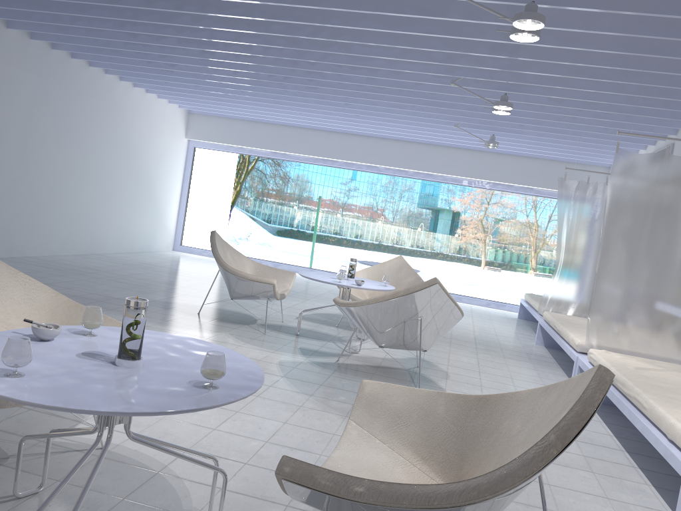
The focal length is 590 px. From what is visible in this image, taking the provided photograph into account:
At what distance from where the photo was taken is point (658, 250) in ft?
14.0

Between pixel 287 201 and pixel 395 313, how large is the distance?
8.27m

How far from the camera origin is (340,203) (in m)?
11.6

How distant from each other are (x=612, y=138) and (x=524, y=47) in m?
3.09

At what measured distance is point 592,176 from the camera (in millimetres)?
9025

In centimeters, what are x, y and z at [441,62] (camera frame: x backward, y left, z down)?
(-496, -85, -162)

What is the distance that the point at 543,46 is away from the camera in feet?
14.6

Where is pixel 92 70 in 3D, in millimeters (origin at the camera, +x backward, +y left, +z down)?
(-7661, 3218, -2397)

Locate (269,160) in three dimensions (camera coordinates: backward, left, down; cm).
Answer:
(-1192, 143, -193)

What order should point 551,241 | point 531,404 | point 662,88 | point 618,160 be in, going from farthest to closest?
point 551,241, point 662,88, point 618,160, point 531,404

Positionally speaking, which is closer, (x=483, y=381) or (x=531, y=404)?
(x=531, y=404)

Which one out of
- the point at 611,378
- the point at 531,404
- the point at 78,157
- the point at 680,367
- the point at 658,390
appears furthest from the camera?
the point at 78,157

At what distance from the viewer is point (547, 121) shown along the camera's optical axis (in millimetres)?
6789

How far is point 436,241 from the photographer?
1129 centimetres

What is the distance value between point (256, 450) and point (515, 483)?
1479 millimetres

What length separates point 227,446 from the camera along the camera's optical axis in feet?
8.21

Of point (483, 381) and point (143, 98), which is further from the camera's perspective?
point (143, 98)

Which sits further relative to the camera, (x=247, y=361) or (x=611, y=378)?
(x=247, y=361)

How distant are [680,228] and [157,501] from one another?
3.94 m

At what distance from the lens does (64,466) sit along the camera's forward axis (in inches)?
83.0

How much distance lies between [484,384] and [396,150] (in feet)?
19.5

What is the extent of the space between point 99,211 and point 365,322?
18.8 ft

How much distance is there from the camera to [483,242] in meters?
11.1
